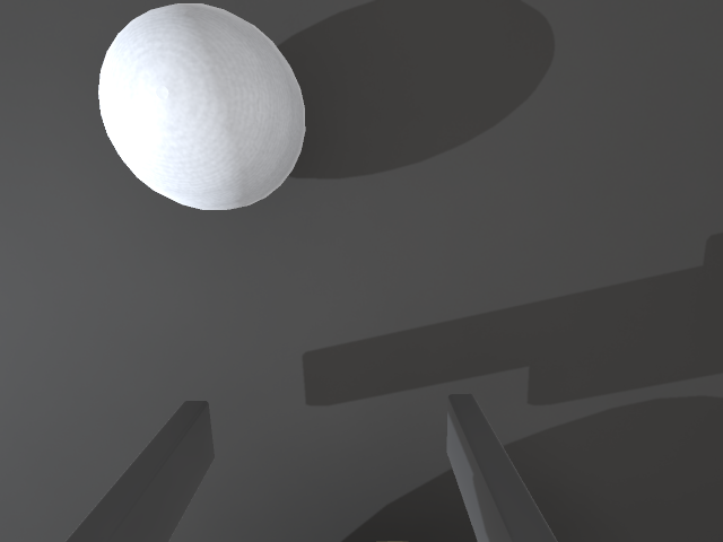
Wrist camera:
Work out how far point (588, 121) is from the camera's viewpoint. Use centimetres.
10.6

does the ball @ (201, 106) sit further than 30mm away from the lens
Yes.

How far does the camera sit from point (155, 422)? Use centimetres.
12.8

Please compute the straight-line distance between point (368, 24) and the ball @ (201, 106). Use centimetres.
5.9

